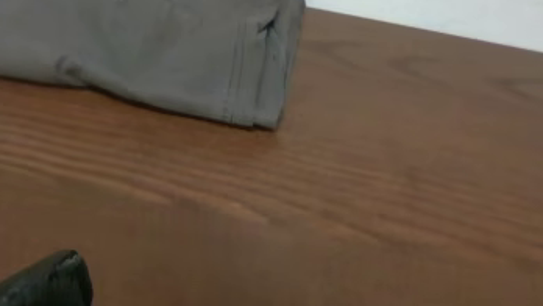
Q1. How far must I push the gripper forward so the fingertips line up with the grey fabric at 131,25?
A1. 34.3 cm ahead.

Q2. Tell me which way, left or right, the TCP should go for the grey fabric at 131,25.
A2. Pretty sure it's left.

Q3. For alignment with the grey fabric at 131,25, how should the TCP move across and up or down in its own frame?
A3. Go 17.1 cm to the left and 6.4 cm down.

